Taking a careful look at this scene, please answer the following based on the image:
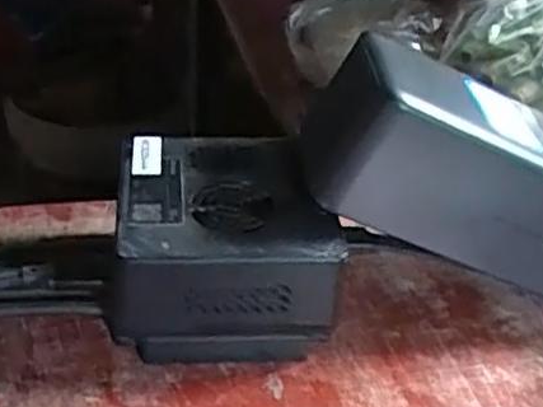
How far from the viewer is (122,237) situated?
0.826 ft

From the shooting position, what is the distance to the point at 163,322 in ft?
0.858

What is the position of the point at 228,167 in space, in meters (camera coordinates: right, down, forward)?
(-0.016, -0.013, 0.289)

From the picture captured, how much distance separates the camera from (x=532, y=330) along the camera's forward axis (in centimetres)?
30.1

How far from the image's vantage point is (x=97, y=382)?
0.869ft

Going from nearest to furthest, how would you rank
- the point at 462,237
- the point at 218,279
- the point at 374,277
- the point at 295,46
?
the point at 218,279 → the point at 462,237 → the point at 374,277 → the point at 295,46

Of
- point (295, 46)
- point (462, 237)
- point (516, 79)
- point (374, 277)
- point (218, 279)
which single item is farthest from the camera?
point (295, 46)

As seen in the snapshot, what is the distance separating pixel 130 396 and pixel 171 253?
53 mm

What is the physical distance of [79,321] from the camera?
28.2 centimetres

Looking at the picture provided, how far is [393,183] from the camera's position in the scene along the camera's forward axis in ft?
0.863

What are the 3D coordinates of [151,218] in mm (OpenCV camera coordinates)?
(-40, 5, 261)

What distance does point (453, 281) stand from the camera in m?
0.317

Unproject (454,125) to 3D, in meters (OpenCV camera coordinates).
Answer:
(0.059, -0.025, 0.254)

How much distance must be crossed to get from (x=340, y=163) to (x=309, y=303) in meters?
0.048

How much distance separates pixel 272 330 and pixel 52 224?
0.386 feet

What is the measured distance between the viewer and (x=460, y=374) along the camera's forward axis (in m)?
0.280

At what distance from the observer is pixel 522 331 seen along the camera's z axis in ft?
0.984

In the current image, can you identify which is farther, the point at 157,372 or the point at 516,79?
the point at 516,79

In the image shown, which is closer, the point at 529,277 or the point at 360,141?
the point at 360,141

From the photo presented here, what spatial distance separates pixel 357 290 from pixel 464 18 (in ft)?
0.545

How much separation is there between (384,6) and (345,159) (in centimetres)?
21.3

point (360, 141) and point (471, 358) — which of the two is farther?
point (471, 358)

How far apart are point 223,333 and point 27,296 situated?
74mm
